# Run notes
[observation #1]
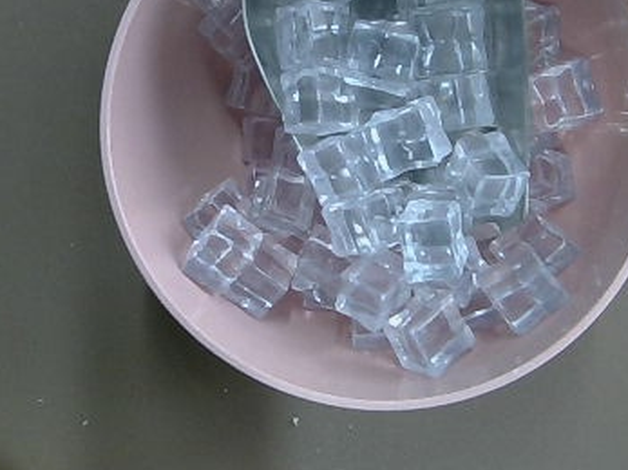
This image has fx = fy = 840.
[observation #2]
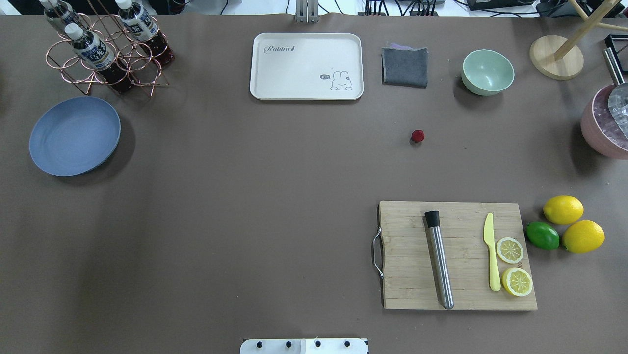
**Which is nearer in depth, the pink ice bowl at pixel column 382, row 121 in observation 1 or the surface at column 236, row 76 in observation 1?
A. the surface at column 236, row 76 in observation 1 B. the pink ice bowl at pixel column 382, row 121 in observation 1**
B

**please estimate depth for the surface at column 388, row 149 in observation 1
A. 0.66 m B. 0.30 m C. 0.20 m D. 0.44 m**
B

